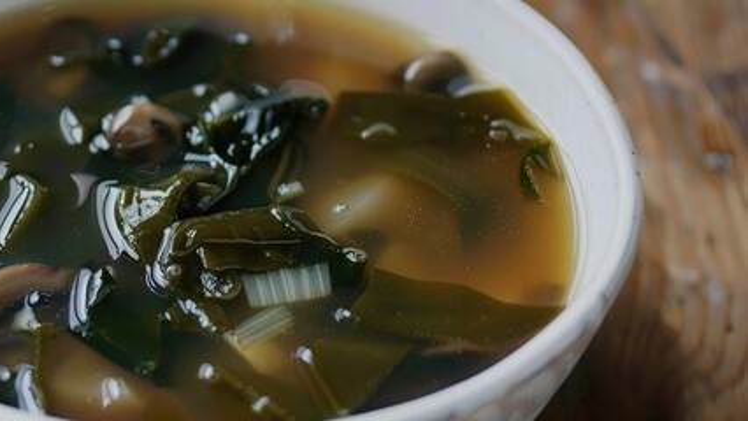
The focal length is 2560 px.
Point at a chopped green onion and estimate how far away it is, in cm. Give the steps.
Pixel: (287, 285)
Edge pixels: (244, 292), (329, 278)
Apparent size = √((329 − 244)² + (292 − 278)²) = 86 px
Real size ≈ 1.3 cm
Distance = focal length × real size ÷ apparent size = 2560 × 1.3 ÷ 86 = 38.7 cm
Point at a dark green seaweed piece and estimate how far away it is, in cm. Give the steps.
Pixel: (446, 128)
Edge pixels: (336, 109), (550, 148)
Apparent size = √((550 − 336)² + (148 − 109)²) = 218 px
Real size ≈ 3.6 cm
Distance = focal length × real size ÷ apparent size = 2560 × 3.6 ÷ 218 = 42.3 cm
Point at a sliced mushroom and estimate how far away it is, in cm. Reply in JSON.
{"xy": [0, 293], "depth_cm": 38.9}
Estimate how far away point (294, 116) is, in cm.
42.1
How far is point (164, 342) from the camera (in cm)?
38.5
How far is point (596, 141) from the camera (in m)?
0.40
